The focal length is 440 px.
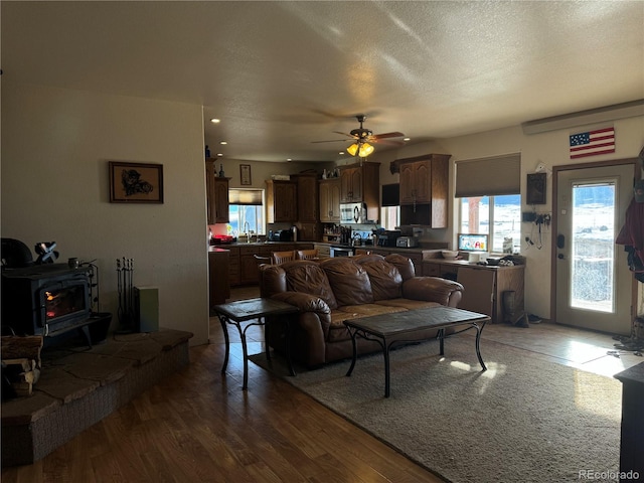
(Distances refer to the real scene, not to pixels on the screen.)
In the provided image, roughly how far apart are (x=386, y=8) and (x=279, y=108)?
2.48m

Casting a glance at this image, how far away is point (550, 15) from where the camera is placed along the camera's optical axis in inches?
108

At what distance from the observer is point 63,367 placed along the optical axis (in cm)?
320

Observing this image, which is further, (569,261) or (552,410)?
(569,261)

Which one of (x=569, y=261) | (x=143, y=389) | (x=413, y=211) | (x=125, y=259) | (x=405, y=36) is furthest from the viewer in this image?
(x=413, y=211)

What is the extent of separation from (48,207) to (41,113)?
86 centimetres

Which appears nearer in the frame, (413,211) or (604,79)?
(604,79)

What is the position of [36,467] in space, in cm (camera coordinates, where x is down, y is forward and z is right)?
(128, 248, -162)

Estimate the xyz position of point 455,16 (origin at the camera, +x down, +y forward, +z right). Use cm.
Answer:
(-140, 272, 83)

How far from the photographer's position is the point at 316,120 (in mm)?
5574

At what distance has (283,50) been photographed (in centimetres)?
322

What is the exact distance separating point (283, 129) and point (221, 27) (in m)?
3.33

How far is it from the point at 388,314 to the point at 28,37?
3400 millimetres

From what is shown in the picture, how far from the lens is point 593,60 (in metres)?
3.52

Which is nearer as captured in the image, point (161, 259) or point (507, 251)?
point (161, 259)

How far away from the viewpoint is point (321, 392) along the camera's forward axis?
137 inches

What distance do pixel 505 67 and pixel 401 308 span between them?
2.42m

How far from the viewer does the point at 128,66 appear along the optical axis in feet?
11.5

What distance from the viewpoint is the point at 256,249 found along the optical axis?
9.16m

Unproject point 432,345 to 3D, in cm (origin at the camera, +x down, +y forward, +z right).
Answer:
(112, 469, 118)

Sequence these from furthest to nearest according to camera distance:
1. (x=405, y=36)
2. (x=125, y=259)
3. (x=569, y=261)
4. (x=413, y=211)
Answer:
(x=413, y=211) > (x=569, y=261) > (x=125, y=259) > (x=405, y=36)

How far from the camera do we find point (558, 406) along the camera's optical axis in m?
3.18

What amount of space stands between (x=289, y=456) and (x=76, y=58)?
10.6ft
